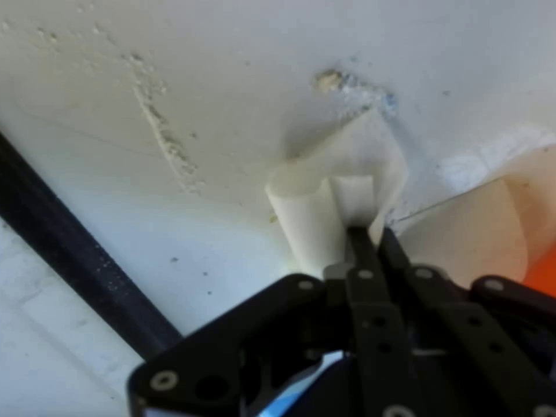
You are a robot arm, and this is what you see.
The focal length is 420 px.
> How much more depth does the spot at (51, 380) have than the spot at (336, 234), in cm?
3.5
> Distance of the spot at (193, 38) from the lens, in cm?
13.5
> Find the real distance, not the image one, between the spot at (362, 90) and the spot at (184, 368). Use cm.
10.4
